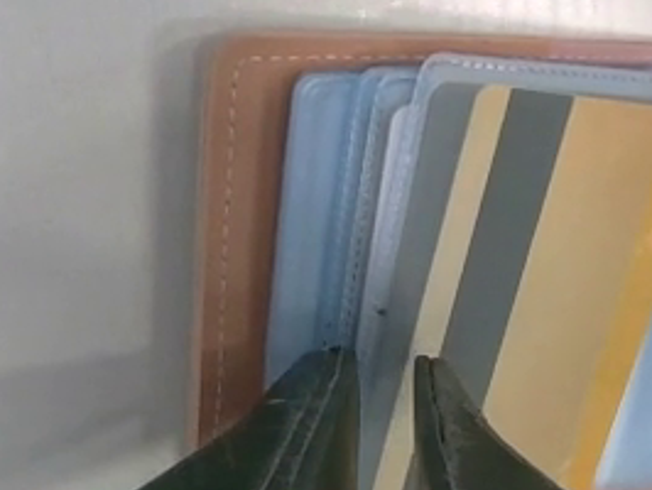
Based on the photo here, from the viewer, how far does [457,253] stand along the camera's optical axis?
0.159m

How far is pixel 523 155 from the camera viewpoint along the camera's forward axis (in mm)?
156

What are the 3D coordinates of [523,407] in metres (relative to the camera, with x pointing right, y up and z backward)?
(0.038, -0.031, -0.181)

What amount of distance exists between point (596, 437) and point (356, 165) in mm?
84

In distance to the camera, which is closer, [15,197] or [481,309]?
[15,197]

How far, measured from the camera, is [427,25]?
0.501 ft

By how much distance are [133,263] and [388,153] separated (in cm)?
4.3

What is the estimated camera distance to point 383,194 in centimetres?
15.1

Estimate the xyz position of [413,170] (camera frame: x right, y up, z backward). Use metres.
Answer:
(0.014, 0.012, -0.150)

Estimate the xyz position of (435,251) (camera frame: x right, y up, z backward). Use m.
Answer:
(0.018, -0.001, -0.158)

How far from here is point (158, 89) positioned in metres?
0.142

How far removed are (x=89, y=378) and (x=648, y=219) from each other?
10.2 cm

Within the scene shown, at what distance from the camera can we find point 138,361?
160 millimetres

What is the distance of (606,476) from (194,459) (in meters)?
0.135

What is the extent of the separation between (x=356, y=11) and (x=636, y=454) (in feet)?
0.394

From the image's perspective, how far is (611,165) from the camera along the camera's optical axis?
0.537ft

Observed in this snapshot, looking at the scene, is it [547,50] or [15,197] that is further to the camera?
[547,50]

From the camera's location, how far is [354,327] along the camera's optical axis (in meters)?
0.160

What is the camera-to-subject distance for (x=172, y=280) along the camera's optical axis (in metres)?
0.156
